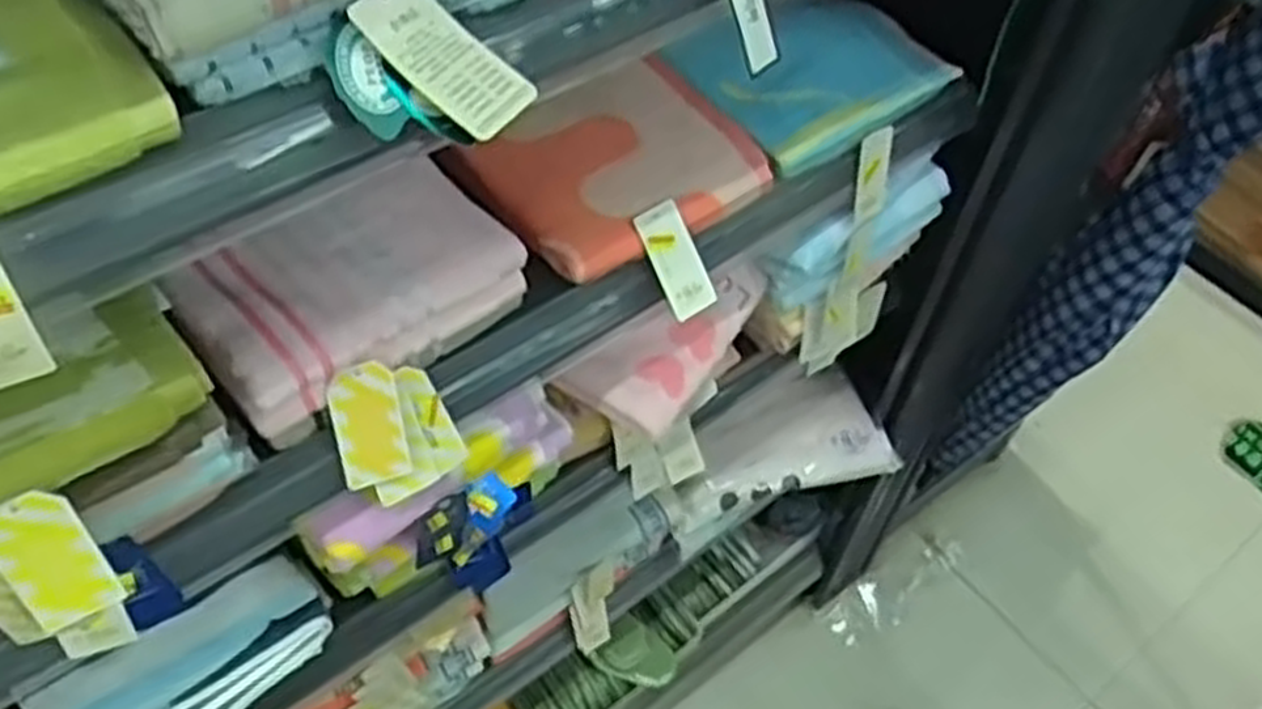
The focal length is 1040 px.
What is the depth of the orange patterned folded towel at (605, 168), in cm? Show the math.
Edge pixels: (437, 154), (773, 178)
Physical size ≈ 24.3 cm
Size in pixels = √((773 − 437)² + (178 − 154)²) = 337 px
Depth = focal length × physical size / size in pixels = 1040 × 24.3 / 337 = 75.0 cm
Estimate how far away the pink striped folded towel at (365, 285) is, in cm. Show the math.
Edge pixels: (212, 373), (486, 211)
Physical size ≈ 19.3 cm
Size in pixels = √((486 − 212)² + (373 − 211)²) = 318 px
Depth = focal length × physical size / size in pixels = 1040 × 19.3 / 318 = 63.1 cm
